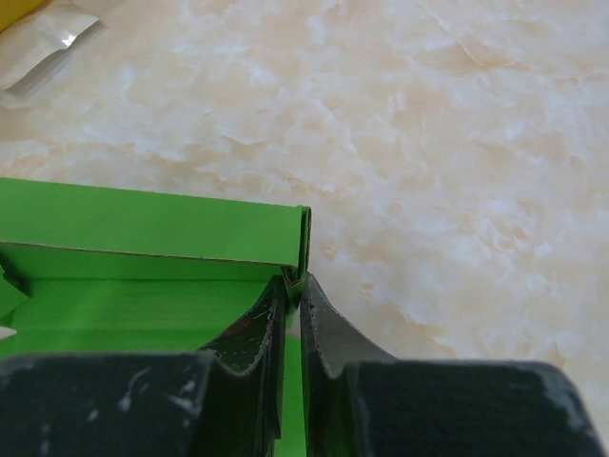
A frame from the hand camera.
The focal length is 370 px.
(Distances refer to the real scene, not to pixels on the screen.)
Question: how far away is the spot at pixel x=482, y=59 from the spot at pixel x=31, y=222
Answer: 288 millimeters

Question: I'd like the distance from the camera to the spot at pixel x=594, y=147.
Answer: 248 millimeters

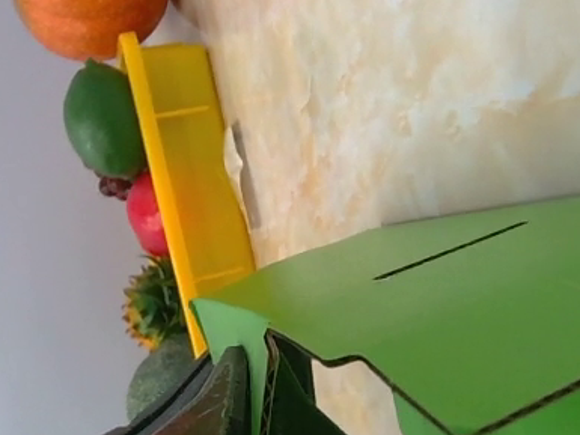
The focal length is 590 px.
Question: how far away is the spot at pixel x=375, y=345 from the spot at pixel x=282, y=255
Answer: 291 millimeters

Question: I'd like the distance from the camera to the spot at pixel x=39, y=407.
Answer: 694 millimeters

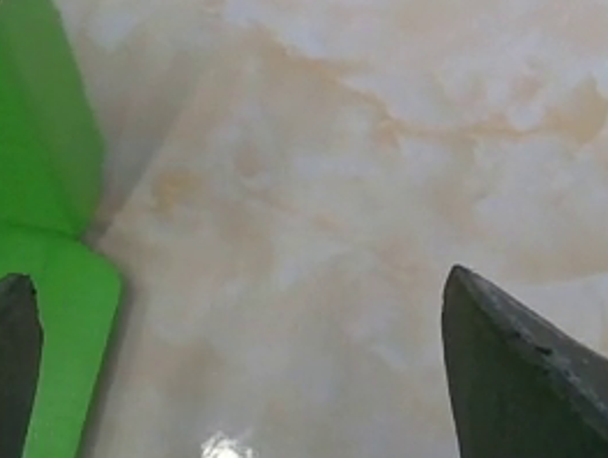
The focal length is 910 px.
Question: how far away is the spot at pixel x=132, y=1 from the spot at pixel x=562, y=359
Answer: 192 millimeters

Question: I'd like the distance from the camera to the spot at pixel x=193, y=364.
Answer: 229 millimeters

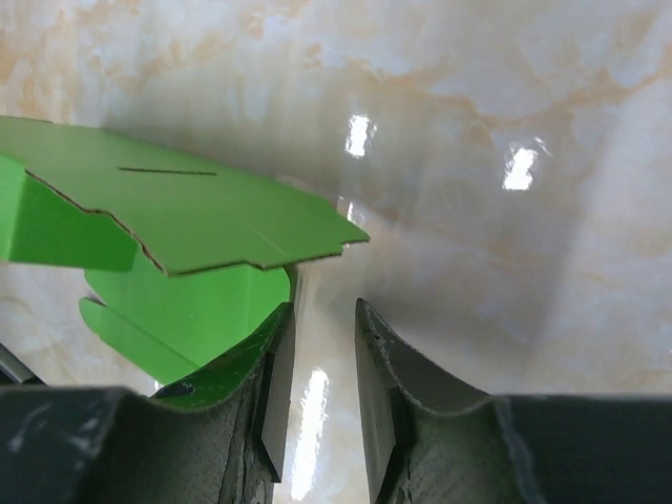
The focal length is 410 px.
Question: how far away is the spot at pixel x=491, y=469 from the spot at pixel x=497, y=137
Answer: 101 millimeters

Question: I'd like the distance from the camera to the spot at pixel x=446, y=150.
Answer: 124 millimeters

